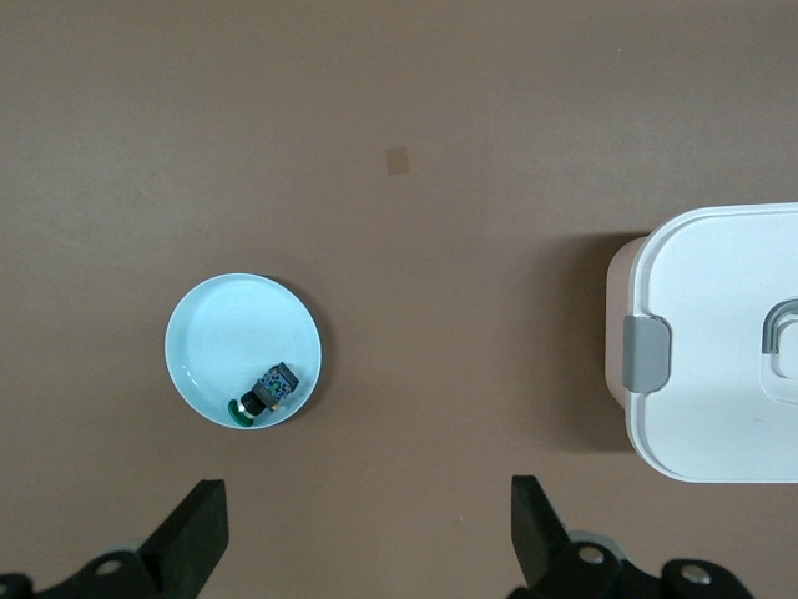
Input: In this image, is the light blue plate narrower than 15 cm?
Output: Nope
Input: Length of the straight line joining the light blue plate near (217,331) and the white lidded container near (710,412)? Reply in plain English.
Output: Roughly 51.4 cm in a straight line.
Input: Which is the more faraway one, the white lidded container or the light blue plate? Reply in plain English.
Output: The farther one is the light blue plate.
